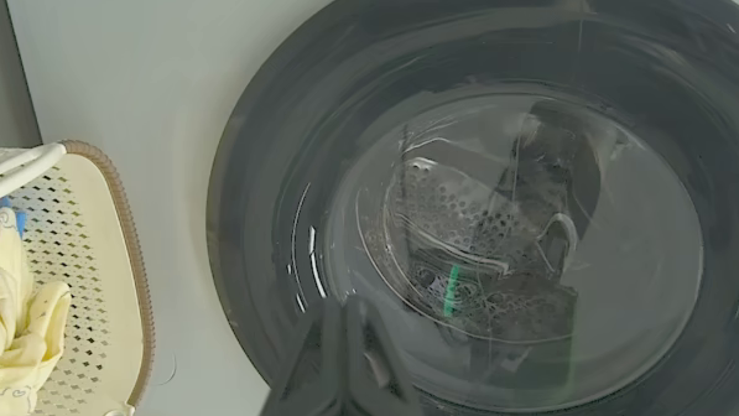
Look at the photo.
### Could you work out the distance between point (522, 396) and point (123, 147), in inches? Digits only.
16.1

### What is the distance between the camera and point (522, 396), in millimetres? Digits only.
550

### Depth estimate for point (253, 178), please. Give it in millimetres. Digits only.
484

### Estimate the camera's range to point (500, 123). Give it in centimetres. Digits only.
47.2

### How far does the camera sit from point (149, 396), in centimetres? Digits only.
63.7

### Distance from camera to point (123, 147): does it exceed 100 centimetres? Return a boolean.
false

